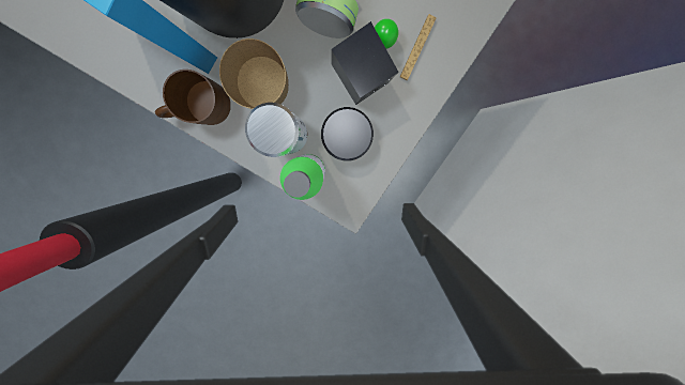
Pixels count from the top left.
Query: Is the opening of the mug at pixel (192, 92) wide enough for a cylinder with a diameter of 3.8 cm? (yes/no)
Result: Yes.
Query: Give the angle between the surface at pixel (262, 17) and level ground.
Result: About 83°.
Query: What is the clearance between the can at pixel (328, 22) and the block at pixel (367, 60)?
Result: About 1.0 cm.
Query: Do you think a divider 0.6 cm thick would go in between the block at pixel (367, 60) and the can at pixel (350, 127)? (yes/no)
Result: Yes.
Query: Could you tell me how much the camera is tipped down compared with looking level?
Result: About 78°.
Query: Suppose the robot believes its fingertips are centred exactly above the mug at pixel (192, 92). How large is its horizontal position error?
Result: About 21.9 cm.
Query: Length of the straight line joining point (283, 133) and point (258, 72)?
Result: About 16.6 cm.
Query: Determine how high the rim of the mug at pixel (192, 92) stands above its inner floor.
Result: About 5.4 cm.
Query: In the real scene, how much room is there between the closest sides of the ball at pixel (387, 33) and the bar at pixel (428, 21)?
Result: About 3.3 cm.
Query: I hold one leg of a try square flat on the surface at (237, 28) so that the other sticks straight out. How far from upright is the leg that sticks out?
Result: About 83°.
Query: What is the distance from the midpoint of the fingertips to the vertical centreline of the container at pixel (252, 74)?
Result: About 16.9 cm.
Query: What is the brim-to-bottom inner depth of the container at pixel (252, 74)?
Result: About 5.2 cm.
